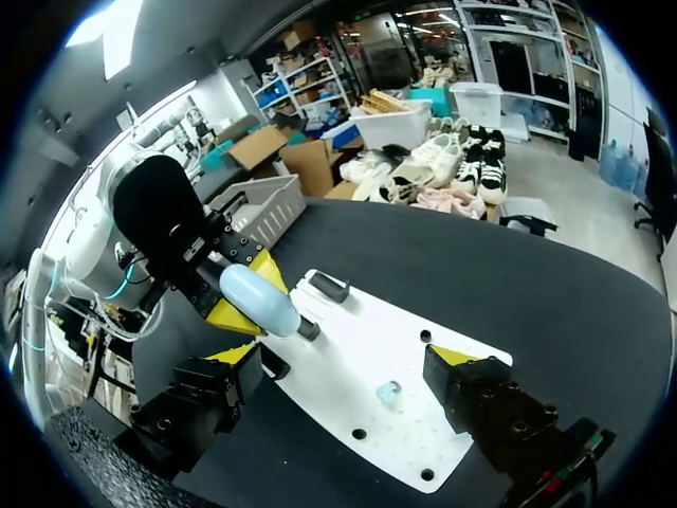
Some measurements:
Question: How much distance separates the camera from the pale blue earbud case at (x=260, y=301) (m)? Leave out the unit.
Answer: 0.115

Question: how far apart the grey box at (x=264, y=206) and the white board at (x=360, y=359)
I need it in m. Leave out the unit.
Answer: 0.315

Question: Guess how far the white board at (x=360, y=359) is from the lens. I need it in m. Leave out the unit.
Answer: 0.226

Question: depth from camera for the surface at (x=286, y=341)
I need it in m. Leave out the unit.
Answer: 0.273

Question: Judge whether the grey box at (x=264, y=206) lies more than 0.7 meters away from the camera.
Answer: Nope

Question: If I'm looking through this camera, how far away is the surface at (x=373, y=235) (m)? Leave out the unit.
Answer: 0.354

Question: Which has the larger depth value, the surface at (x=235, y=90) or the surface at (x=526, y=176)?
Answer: surface at (x=235, y=90)

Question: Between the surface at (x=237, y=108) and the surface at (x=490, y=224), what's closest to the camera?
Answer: surface at (x=490, y=224)

